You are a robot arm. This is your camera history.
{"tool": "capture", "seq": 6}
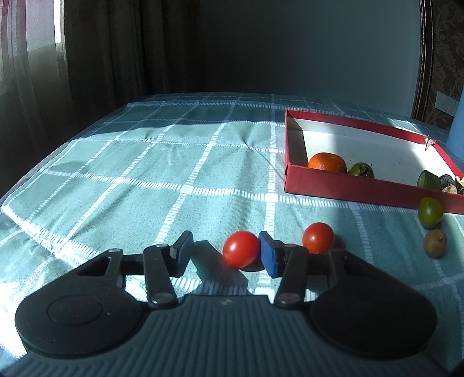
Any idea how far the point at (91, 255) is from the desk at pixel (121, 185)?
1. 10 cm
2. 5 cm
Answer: 1. 10 cm
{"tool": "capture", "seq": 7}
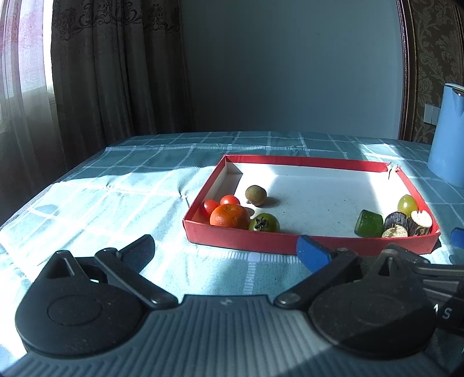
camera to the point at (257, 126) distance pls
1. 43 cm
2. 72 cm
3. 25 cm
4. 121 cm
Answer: 4. 121 cm
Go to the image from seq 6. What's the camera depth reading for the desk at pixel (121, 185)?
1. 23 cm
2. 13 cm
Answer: 1. 23 cm
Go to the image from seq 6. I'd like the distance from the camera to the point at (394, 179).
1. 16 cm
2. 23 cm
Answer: 2. 23 cm
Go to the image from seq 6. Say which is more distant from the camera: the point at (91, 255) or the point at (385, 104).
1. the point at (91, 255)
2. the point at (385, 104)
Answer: 2. the point at (385, 104)
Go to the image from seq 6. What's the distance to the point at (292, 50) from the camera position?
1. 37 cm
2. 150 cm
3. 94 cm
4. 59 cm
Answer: 3. 94 cm
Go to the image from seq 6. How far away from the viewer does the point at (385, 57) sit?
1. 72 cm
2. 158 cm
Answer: 1. 72 cm
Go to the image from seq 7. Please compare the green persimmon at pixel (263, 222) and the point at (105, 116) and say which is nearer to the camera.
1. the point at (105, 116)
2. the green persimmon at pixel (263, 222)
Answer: 2. the green persimmon at pixel (263, 222)
